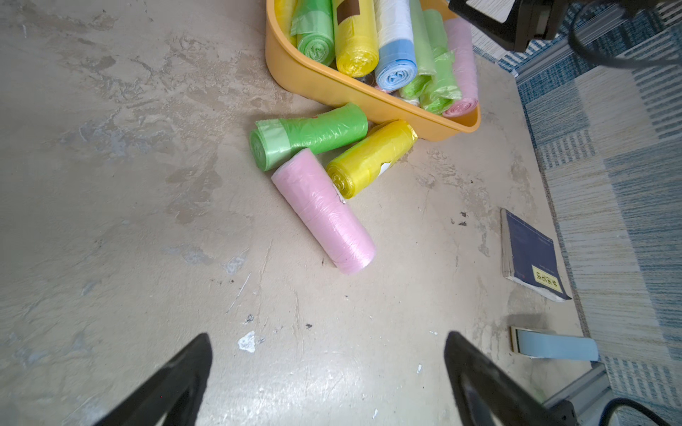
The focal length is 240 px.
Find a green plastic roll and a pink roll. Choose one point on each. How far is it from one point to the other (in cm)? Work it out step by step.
Green plastic roll: pixel (280, 136), depth ≈ 24.6 cm
Pink roll: pixel (302, 179), depth ≈ 24.3 cm
Offset across the image ≈ 4.7 cm
Depth offset = 24.6 - 24.3 = 0.3 cm
Distance = √(offset across the image² + depth offset²) = √(4.7² + 0.3²) = 4.7 cm
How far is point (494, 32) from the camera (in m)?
0.231
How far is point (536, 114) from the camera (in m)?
0.685
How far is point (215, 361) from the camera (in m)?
0.209
